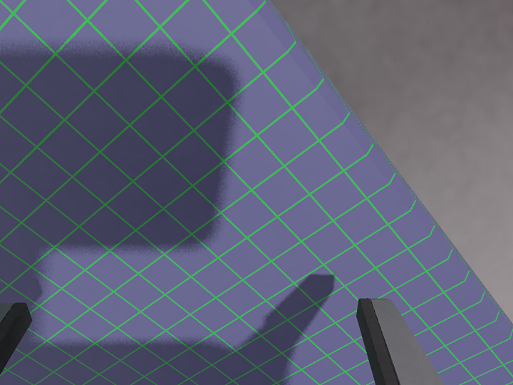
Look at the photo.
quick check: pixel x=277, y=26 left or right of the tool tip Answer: Right.
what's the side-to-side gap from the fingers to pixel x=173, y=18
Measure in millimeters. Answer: Left: 2 mm.
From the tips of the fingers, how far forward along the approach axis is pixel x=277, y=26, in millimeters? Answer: 18 mm.
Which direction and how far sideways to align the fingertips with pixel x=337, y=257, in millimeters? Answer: Right: 30 mm.
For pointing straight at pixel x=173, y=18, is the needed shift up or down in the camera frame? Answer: Up.
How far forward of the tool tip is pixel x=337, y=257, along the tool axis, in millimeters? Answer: 17 mm.
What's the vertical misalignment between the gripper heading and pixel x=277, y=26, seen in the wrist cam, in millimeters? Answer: Up: 48 mm.
